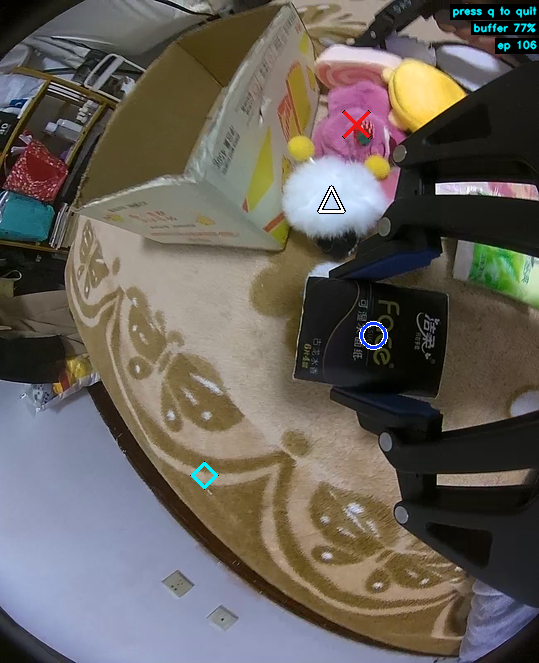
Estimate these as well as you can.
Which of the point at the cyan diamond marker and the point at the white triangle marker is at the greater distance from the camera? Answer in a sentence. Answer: Comparing how far the point at the cyan diamond marker and the point at the white triangle marker are from the camera, the farther is the point at the cyan diamond marker.
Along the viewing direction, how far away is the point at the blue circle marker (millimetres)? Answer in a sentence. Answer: The z-distance from the camera to the point at the blue circle marker is 92 mm.
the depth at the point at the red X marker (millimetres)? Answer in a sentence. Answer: The distance between the lens and the point at the red X marker is 111 mm.
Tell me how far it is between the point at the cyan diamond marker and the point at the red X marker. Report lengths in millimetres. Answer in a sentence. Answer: Measured in 3D, the distance from the point at the cyan diamond marker to the point at the red X marker is 327 mm.
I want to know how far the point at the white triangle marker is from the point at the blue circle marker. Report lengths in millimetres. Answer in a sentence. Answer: Between the point at the white triangle marker and the point at the blue circle marker, the distance is 79 mm.
